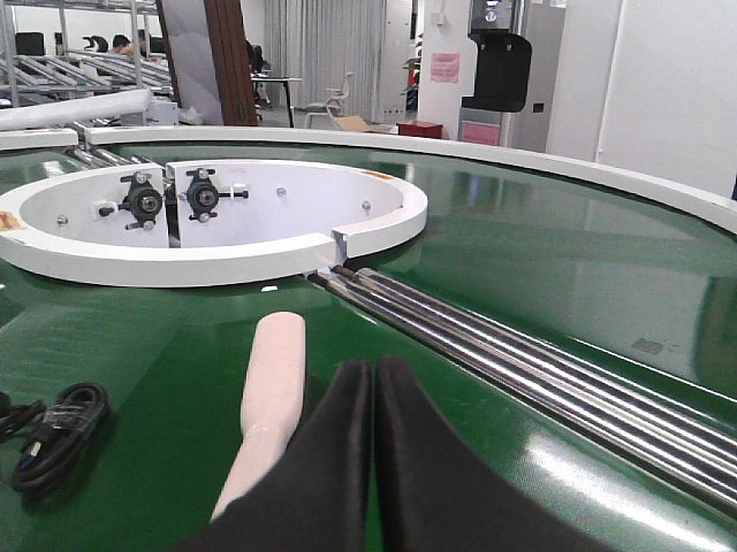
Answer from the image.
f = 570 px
the broom at column 273, row 380 distance from the surface at column 647, row 534 = 23.7 cm
sensor-to-broom at column 273, row 380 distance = 36.0 cm
the surface at column 647, row 534 camera range = 33.1 cm
distance from camera to the surface at column 101, row 412 = 39.8 cm
deeper of the surface at column 380, row 289 and the surface at column 430, row 260 = The surface at column 430, row 260
farther from lens, the surface at column 310, row 267 or the surface at column 226, row 144 = The surface at column 226, row 144
the surface at column 43, row 293 depth value = 60.7 cm
